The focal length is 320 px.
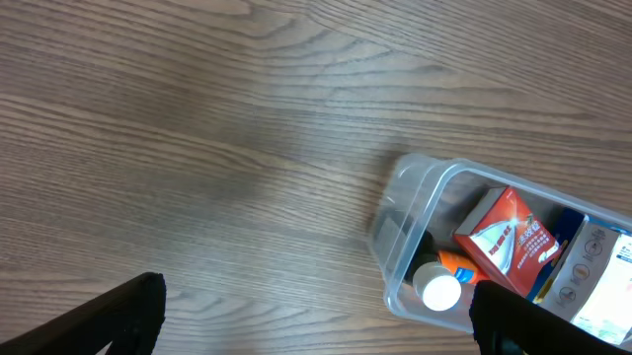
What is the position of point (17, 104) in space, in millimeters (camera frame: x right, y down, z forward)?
(-251, -62, 265)

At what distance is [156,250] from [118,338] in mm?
264

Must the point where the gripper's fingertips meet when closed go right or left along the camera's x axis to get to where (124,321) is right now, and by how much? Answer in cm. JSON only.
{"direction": "left", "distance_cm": 4.5}

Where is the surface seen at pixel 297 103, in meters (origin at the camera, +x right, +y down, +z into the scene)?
(-0.019, -0.070, 0.297)

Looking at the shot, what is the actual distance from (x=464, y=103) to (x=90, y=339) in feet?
1.112

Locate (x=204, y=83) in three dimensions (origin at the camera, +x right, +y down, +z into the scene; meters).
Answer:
(-0.100, -0.084, 0.282)

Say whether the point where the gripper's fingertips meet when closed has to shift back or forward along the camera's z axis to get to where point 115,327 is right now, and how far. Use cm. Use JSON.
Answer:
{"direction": "back", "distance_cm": 2.3}

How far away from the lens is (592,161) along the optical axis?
1.180ft

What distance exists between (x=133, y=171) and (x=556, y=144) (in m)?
0.434

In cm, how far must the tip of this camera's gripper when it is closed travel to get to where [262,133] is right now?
22.4

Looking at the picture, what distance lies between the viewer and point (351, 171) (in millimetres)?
322

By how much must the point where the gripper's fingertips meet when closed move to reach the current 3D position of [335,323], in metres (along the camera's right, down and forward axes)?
(0.021, 0.133, 0.271)

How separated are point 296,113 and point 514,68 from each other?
224 millimetres

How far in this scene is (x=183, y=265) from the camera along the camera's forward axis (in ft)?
1.056

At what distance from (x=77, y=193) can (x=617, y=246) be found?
0.502 m

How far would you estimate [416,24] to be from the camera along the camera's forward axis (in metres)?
0.295

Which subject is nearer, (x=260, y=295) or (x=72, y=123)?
(x=72, y=123)

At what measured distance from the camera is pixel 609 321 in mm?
319

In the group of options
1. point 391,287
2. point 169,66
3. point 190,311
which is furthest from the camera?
point 190,311

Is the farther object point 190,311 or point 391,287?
point 190,311

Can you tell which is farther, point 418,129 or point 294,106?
point 418,129

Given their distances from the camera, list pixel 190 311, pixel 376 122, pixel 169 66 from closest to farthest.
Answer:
pixel 169 66
pixel 376 122
pixel 190 311

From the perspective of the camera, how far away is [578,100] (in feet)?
1.108

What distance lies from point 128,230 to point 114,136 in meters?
0.090

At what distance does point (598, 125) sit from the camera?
0.349 m

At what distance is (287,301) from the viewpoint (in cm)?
35.0

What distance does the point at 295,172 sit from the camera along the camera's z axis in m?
0.314
